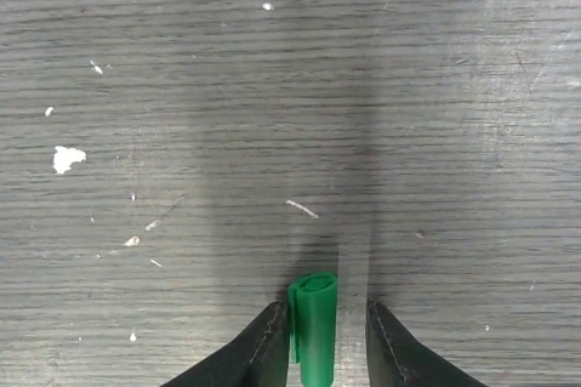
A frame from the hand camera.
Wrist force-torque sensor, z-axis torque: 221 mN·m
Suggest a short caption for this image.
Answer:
Gripper fingers beside a green object
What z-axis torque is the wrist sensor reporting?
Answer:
The wrist sensor reports a z-axis torque of 221 mN·m.
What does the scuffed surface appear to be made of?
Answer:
Wood or wood-look laminate
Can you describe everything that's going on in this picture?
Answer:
A green, rounded object with what looks like a rolled end lies near the bottom of the view, close to two dark gripper fingers. The surface beneath is grey with a streaky, wood-like grain. It is marked by white chips, scratches and specks, and soft shadows fall across it.
